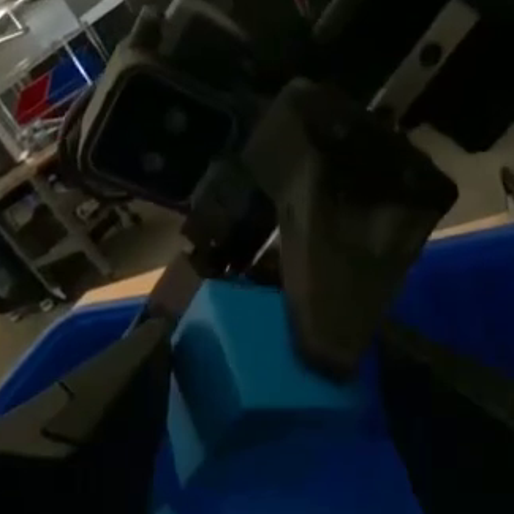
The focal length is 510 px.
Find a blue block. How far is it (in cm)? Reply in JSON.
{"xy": [249, 396], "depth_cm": 8.9}
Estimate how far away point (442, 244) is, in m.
0.35
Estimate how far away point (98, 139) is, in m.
0.18
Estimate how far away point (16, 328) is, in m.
4.02
